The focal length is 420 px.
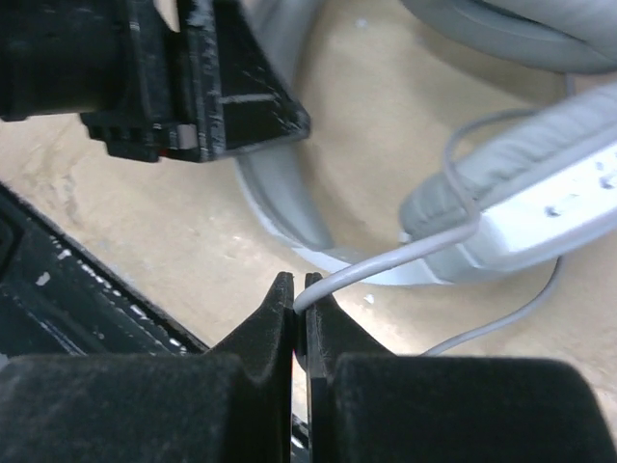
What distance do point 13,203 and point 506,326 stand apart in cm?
36.4

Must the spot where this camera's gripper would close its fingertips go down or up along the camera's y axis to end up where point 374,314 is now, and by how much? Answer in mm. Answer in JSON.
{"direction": "down", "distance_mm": 34}

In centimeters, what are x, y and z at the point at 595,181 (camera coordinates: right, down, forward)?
(10.0, -1.7, 14.5)

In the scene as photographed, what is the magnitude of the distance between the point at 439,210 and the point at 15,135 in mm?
326

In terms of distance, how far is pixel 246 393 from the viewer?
41 millimetres

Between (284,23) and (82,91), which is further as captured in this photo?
(284,23)

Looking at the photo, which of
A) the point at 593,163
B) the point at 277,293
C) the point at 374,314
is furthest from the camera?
the point at 374,314

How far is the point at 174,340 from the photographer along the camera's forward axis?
297 mm

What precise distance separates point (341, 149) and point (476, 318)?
0.129 meters

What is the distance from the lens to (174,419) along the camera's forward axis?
31 millimetres

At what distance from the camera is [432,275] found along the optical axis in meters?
0.185

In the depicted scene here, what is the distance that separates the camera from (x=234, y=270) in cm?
28.3

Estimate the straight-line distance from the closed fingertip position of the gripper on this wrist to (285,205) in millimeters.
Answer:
84

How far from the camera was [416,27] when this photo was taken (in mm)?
240

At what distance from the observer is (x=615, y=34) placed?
16.5 centimetres

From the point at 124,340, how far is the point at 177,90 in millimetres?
213

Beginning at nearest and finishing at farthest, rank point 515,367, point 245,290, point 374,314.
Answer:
point 515,367
point 374,314
point 245,290

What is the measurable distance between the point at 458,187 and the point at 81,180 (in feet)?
0.892

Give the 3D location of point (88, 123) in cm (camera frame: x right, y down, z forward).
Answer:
(-10.3, -5.0, 19.5)

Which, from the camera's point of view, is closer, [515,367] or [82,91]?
[515,367]

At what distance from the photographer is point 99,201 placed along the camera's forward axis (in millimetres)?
305

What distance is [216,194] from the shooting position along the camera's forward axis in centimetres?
28.1

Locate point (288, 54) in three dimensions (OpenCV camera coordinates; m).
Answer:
(-0.011, -0.101, 0.239)

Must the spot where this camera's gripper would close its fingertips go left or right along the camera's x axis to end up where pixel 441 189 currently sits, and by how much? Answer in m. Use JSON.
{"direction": "right", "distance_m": 0.053}

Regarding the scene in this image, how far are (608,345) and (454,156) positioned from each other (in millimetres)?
135

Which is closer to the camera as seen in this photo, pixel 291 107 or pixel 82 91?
pixel 82 91

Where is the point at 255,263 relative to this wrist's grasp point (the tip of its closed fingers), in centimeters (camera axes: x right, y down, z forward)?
(-3.2, 0.4, 12.9)
